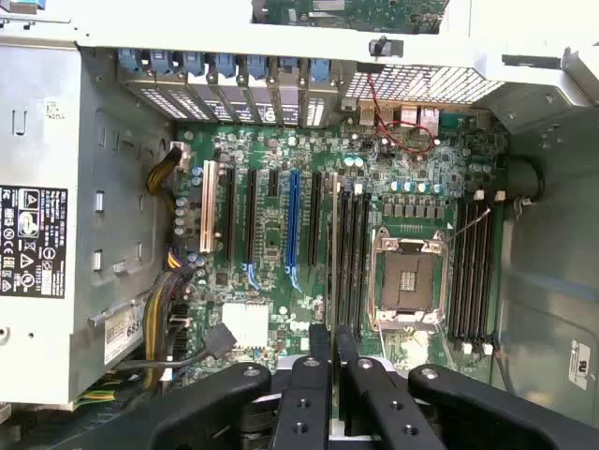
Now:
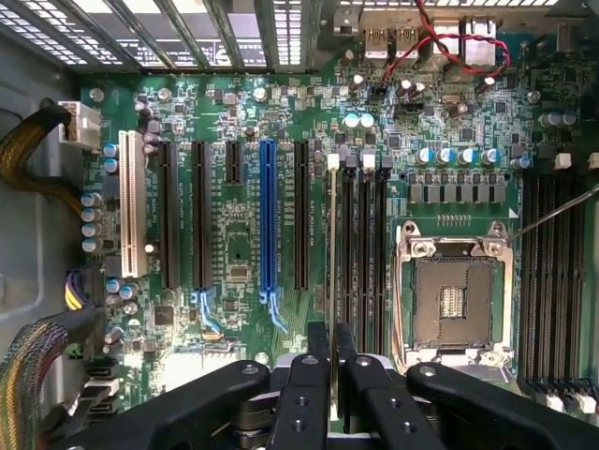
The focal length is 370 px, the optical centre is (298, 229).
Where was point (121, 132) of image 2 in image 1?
[205, 161]
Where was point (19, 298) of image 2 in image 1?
[145, 259]
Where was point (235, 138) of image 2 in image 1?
[275, 167]
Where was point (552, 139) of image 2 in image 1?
[477, 179]
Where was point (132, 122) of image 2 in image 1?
[209, 154]
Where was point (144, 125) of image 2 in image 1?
[217, 156]
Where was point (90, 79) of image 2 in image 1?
[185, 125]
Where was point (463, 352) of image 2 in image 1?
[413, 313]
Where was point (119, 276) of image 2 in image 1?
[196, 251]
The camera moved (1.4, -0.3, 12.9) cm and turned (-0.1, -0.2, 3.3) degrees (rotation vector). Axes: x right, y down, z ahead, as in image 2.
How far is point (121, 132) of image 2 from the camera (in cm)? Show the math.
Same point in image 1: (205, 161)
Lens distortion: small
With the camera's turn undone = (205, 161) rotated by (0.1, 0.2, -3.3) degrees = (203, 166)
Disparity in x = 203 − 121 = 82 px
Pixels from centre = 203 − 298 = -95 px
Depth = (focal length × move right − pixels from centre × move ahead) / disparity = (370 × 1.4 − (-95) × 12.9) / 82 = (518 − (-1225.5)) / 82 = 1743.5 / 82 = 21.3 cm
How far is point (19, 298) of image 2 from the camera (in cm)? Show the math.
Same point in image 1: (145, 259)
Lens distortion: small
With the camera's turn undone = (145, 259) rotated by (0.1, 0.2, -3.3) degrees = (148, 267)
Disparity in x = 148 − 19 = 129 px
Pixels from centre = 148 − 298 = -150 px
Depth = (focal length × move right − pixels from centre × move ahead) / disparity = (370 × 1.4 − (-150) × 12.9) / 129 = (518 − (-1935)) / 129 = 2453 / 129 = 19.0 cm
